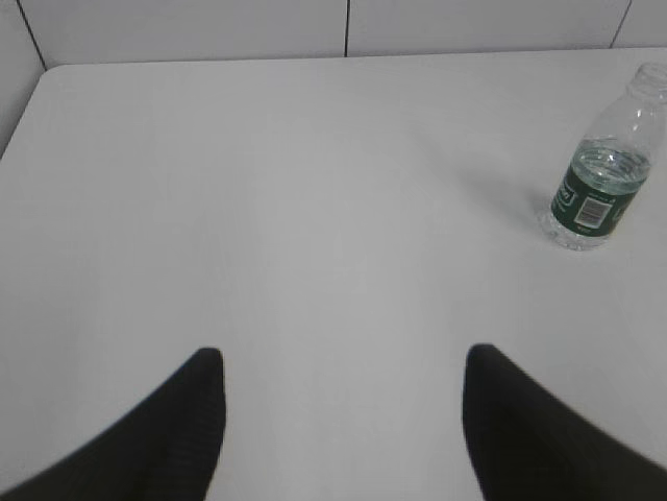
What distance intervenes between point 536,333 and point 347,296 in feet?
0.510

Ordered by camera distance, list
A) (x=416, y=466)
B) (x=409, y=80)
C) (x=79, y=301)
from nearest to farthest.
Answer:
1. (x=416, y=466)
2. (x=79, y=301)
3. (x=409, y=80)

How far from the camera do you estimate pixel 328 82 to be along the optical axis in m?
0.663

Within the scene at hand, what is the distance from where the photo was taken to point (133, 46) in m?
0.662

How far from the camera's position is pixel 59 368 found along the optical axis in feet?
1.257

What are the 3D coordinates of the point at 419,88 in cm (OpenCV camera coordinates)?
(11.1, -18.6, 66.2)

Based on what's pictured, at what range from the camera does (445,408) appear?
0.372 metres

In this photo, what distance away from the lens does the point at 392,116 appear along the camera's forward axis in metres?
0.617

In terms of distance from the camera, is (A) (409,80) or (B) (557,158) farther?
(A) (409,80)

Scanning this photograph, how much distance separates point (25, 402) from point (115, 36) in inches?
18.40

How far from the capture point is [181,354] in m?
0.394

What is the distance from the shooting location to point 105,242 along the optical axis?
467mm

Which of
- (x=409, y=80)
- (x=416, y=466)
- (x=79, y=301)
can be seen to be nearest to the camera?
(x=416, y=466)

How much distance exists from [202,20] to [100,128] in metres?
0.194

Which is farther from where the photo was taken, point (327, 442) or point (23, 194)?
point (23, 194)

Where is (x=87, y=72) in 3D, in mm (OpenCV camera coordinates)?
(-312, -203, 655)

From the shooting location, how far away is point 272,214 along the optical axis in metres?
0.498

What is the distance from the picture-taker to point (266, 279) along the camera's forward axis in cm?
44.5

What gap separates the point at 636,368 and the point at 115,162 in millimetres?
516

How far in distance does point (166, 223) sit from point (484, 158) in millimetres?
344

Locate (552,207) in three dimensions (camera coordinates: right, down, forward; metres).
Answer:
(0.204, -0.024, 0.478)

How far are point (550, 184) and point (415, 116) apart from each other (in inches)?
6.89
